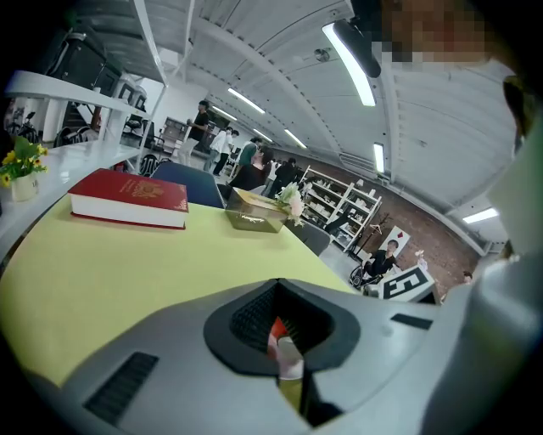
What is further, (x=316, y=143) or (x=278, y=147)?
(x=278, y=147)

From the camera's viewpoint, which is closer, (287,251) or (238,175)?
(287,251)

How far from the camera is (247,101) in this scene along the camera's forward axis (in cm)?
273.1

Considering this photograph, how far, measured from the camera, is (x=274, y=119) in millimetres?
3931

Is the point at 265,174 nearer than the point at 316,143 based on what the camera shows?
Yes

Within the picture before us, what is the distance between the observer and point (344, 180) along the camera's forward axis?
13.687 feet

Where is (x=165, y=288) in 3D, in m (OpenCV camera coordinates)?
(-0.160, 0.107, 0.142)

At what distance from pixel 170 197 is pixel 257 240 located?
27.4cm

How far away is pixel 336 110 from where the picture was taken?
2.13m

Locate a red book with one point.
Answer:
(127,200)

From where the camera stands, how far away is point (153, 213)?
0.686 ft

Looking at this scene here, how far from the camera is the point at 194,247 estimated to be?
0.804 feet

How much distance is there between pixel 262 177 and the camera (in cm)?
137.3

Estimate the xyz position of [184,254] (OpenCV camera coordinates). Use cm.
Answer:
(-17.2, 7.4, 21.6)

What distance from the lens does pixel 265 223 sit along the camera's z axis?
1.478 ft

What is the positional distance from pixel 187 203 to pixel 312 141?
204.09 inches

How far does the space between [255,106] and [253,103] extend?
12.3 cm

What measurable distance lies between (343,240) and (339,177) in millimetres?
2237
